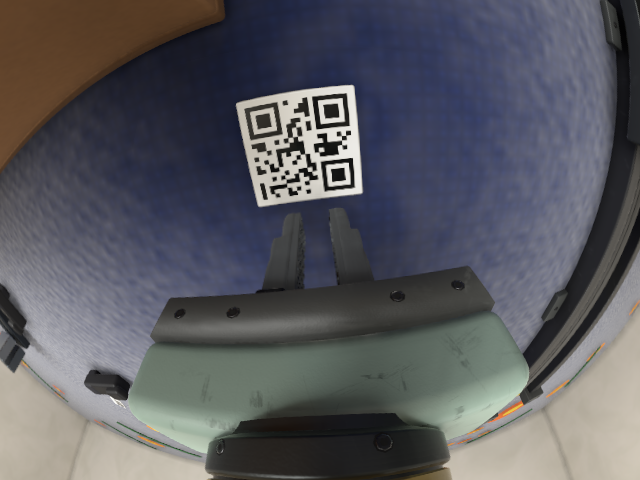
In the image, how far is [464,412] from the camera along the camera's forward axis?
0.039m

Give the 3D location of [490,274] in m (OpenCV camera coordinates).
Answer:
(0.183, 0.037, 0.222)

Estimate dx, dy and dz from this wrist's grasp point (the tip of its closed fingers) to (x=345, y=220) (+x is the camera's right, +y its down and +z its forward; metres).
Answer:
(0.017, -0.001, -0.022)

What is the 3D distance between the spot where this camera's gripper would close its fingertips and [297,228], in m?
0.026

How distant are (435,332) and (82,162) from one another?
273 millimetres

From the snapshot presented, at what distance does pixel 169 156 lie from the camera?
15.1 cm

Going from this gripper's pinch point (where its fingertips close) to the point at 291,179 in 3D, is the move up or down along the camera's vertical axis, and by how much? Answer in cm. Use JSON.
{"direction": "up", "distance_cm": 3.0}

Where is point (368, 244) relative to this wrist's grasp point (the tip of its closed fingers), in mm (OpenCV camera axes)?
(41, 14, 33)

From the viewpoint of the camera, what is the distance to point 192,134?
14.5 centimetres

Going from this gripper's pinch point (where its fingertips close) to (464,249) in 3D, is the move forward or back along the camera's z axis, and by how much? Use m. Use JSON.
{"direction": "forward", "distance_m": 0.039}

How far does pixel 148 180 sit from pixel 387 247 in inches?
7.91

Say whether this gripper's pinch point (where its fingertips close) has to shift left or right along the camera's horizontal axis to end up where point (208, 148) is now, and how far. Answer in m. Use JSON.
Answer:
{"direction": "left", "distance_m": 0.074}

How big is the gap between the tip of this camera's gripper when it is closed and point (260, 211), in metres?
0.045

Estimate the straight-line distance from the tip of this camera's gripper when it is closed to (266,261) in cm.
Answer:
6.4

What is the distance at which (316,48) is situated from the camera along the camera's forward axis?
0.120 metres

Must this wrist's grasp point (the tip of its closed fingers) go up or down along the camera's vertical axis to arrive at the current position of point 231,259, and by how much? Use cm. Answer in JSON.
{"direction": "down", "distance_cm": 2.7}

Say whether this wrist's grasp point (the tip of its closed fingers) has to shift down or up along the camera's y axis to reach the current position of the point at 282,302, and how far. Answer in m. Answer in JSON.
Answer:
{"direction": "down", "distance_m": 0.030}

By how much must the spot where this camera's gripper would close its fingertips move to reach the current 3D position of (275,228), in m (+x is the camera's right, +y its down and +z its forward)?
(-0.031, 0.002, 0.023)

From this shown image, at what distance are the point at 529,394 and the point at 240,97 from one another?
3.090 feet

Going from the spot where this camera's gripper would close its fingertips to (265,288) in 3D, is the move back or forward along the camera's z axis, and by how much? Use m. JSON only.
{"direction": "back", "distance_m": 0.064}
